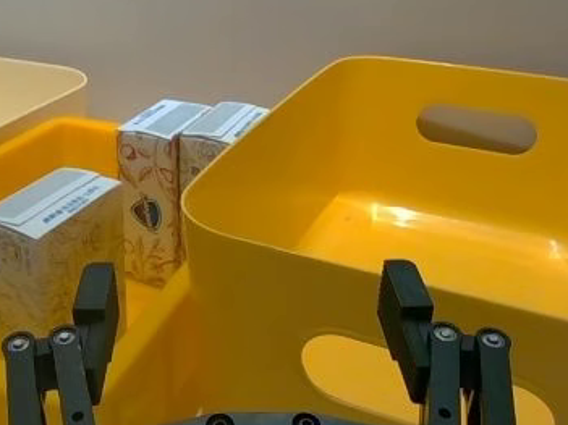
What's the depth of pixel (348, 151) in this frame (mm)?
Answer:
487 millimeters
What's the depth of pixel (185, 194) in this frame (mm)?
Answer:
243 millimeters
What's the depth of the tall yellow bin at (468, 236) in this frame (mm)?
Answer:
476 millimeters
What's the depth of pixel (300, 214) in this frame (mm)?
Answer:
424 millimeters
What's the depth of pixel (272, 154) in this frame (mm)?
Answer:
349 millimeters
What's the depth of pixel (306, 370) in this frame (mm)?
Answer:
236 millimeters
